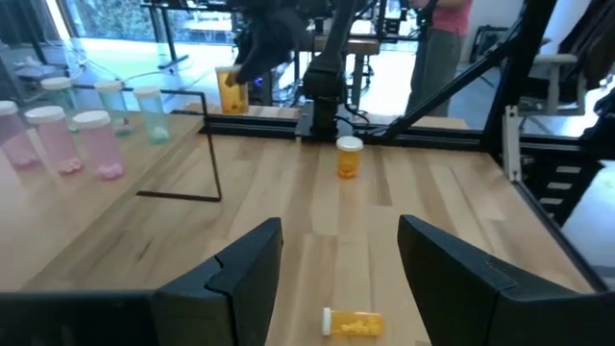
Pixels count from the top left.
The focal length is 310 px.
Scanning the photo from top to bottom, do you reach the round white cap at (50, 113) before the small orange medicine bottle at (342, 322)? yes
The round white cap at (50, 113) never gets reached by a sideways scan starting at the image centre if the scan goes which way, right or left? right
Looking through the camera, which side of the round white cap at (50, 113) does the small orange medicine bottle at (342, 322) sit on, left or right? right
